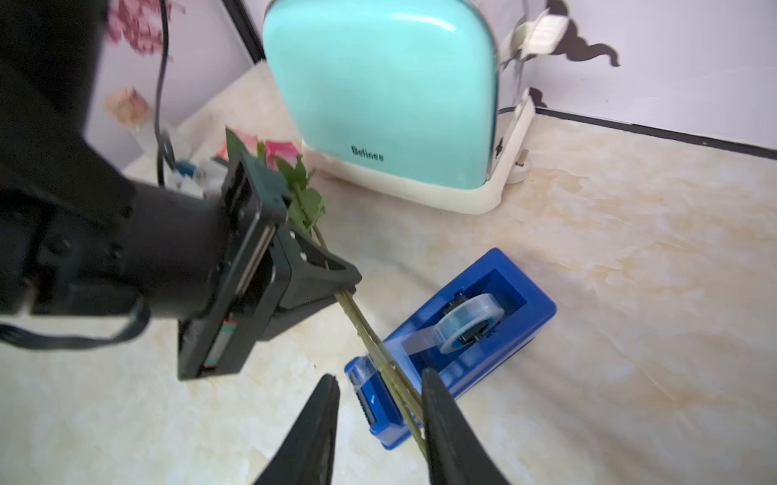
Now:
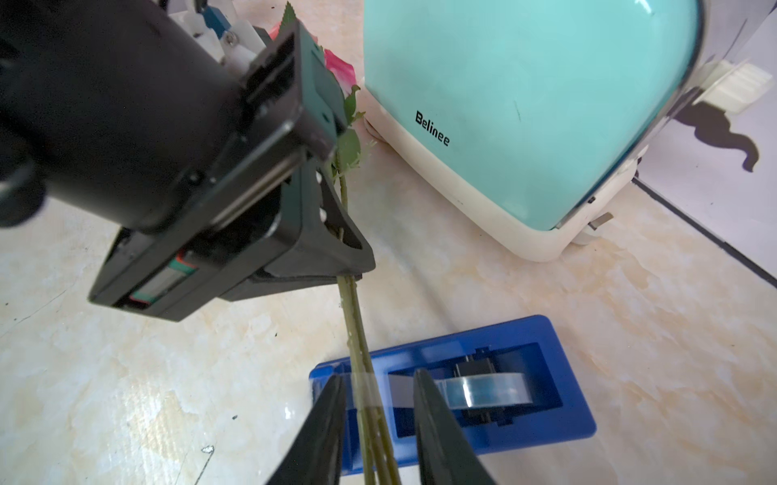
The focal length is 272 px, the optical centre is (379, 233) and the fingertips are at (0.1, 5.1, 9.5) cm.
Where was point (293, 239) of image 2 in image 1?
[288, 277]
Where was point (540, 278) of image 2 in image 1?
[498, 222]
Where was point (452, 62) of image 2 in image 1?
[357, 104]
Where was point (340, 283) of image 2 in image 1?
[339, 299]
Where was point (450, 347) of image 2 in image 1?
[436, 303]
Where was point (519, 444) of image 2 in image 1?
[506, 342]
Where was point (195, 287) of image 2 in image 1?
[241, 337]
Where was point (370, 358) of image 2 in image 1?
[380, 338]
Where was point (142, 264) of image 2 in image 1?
[205, 337]
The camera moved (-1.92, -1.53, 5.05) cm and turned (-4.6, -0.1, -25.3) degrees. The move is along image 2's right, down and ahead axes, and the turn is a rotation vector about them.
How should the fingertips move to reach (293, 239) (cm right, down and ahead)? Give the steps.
Match in image 1: (288, 277)
Lens distortion: small, but non-square pixels can throw off triangulation
Estimated depth ~ 8.6 cm
Right of the camera = (x - centre x) * depth / focal length = (293 - 379) * 8.6 / 272 = -2.7 cm
Down from the camera = (y - centre y) * depth / focal length = (239 - 233) * 8.6 / 272 = 0.2 cm
From the fingertips = (right, down, depth) - fingertips = (-2.7, 0.2, 8.6) - (0.1, 5.1, 9.5) = (-2.8, -4.9, -0.9) cm
If I closed now, would that point be between the fingertips? no
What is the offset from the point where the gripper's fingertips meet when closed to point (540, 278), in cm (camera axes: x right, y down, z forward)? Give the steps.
Match in image 1: (498, 222)
Lens distortion: small
Corrected for the turn = (498, 222) rotated by (4.6, 0.1, 25.3) degrees = (496, 253)
Shift in x = 496 - 540 = -44 px
Pixels from centre = 496 - 379 = 117 px
Depth = (focal length * move right - pixels from centre * move ahead) / shift = (272 * (-1.92) - 117 * 5.05) / (-44) = (-522.24 - 590.85) / (-44) = -1113.09 / (-44) = 25.3 cm
Right of the camera ~ 15.1 cm
Down from the camera ~ 3.9 cm
From the fingertips = (right, down, depth) - fingertips = (15.1, 3.9, 25.3) - (0.1, 5.1, 9.5) = (15.0, -1.2, 15.8) cm
If I closed now, would that point be between the fingertips? no
